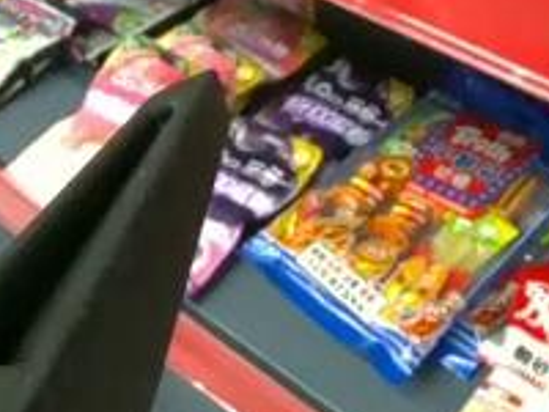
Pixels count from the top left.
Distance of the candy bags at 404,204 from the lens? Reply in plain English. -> It's about 65.3 centimetres away.
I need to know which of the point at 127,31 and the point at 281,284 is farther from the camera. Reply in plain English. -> The point at 127,31 is farther.
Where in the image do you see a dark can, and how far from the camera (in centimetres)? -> I don't see the dark can anywhere in the frame.
